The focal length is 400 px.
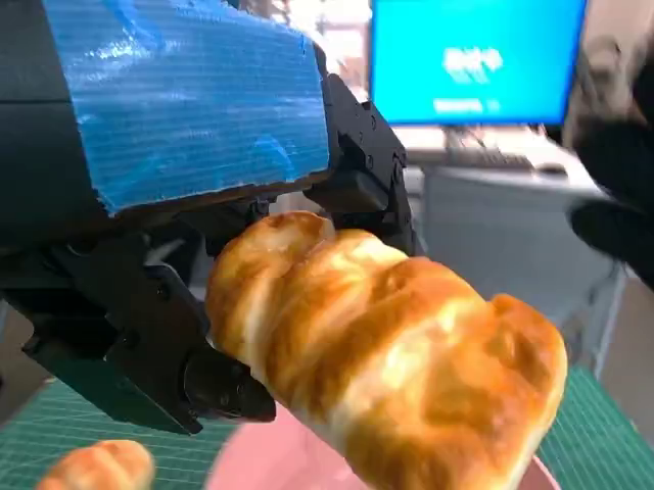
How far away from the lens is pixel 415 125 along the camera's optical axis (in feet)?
3.815

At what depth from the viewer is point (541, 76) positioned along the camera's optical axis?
1.112 meters

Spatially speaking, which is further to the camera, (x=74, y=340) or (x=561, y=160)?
(x=561, y=160)

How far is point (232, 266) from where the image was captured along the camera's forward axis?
11.9 centimetres

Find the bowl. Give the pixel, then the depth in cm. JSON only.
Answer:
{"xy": [275, 459], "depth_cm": 26.9}

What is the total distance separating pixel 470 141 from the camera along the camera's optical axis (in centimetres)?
136.0

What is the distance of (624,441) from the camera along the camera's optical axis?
374 mm

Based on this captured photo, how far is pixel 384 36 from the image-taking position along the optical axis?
1.058 metres

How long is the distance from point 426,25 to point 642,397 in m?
1.389

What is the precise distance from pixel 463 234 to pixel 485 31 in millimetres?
573

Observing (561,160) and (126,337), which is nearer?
(126,337)

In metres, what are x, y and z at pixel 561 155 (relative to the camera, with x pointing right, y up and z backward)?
(0.786, 0.306, -1.323)

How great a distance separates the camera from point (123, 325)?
84 mm

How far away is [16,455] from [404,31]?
3.742 feet

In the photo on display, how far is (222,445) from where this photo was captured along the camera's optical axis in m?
0.356

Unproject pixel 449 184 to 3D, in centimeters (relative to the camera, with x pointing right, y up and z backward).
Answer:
(28.0, 14.3, -90.7)

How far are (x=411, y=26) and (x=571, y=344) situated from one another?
929 millimetres

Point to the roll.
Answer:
[388, 352]

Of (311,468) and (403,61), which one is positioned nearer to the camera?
(311,468)
